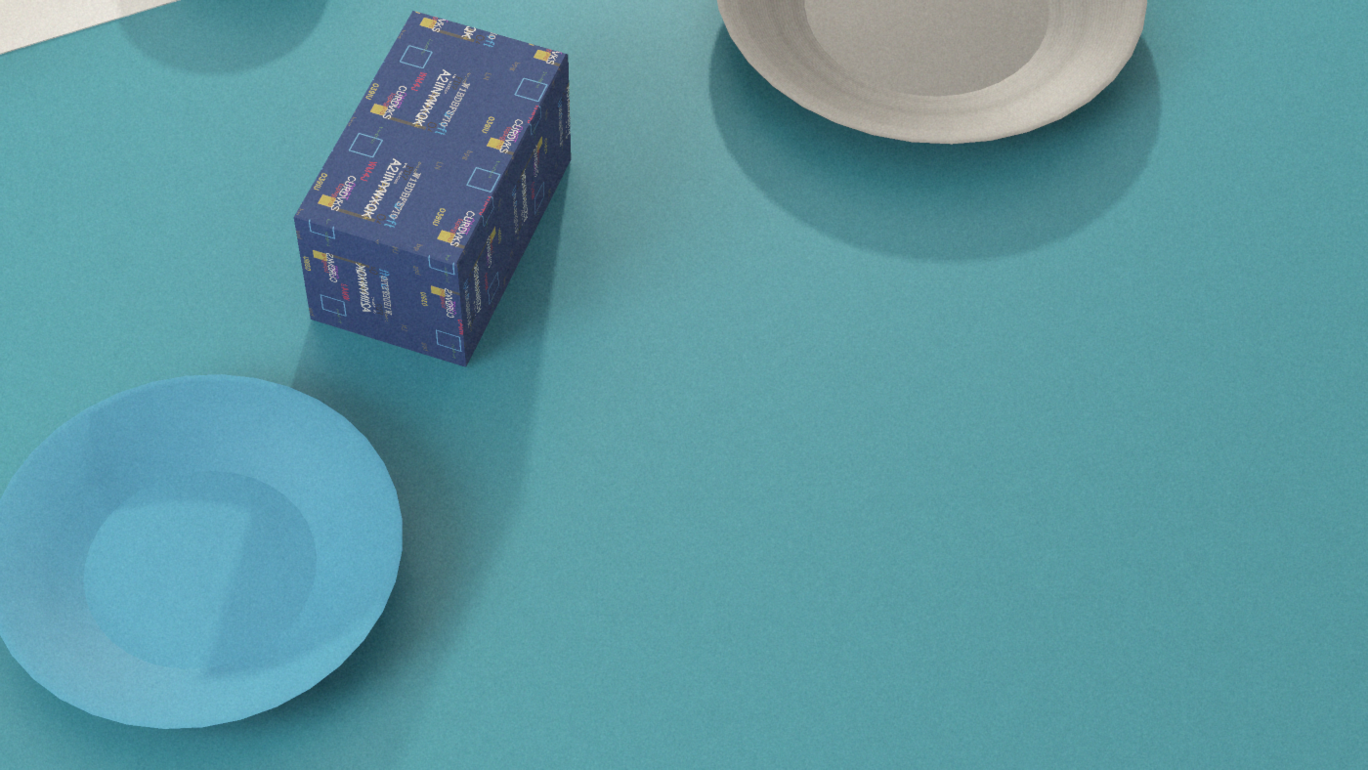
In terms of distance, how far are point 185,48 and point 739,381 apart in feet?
1.067

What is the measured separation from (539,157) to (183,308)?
0.172 meters

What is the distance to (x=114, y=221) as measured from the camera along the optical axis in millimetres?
1185

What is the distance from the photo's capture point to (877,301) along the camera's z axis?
1167mm

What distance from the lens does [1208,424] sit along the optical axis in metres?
1.131

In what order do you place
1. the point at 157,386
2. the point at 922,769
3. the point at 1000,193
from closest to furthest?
the point at 922,769, the point at 157,386, the point at 1000,193

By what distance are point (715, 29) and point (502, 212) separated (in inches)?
7.53

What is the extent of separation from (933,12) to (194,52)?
1.166 feet

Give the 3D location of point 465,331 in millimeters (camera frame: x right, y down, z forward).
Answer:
(-94, -23, 1123)

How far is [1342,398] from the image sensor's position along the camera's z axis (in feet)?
3.742

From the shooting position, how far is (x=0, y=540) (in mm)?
1061

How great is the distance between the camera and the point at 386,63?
114.5cm

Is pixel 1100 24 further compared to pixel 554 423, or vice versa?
pixel 1100 24

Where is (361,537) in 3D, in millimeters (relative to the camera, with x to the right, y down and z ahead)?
(-133, 63, 1074)

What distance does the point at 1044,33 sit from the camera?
125.7 cm

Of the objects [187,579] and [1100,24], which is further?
[1100,24]

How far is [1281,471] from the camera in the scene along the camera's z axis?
111.8 centimetres
